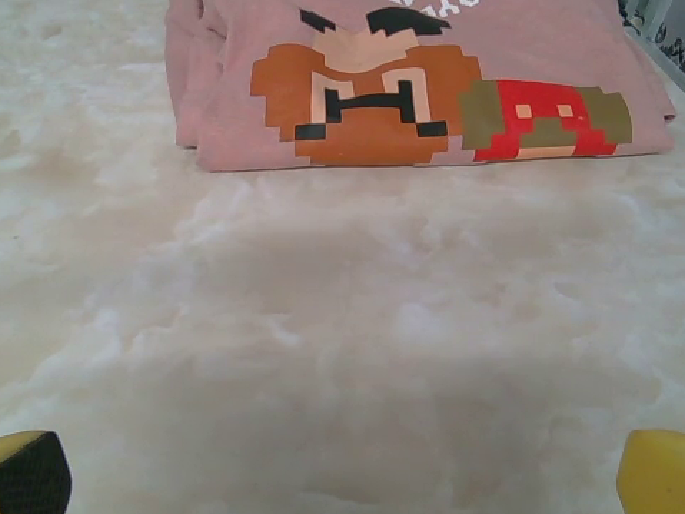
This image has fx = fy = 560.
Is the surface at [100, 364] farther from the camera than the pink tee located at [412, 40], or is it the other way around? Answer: the pink tee located at [412, 40]
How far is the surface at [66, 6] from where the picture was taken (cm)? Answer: 36.8 centimeters
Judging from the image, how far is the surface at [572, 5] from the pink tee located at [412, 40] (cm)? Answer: 9.4 centimeters
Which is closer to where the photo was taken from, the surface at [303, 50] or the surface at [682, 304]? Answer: the surface at [682, 304]
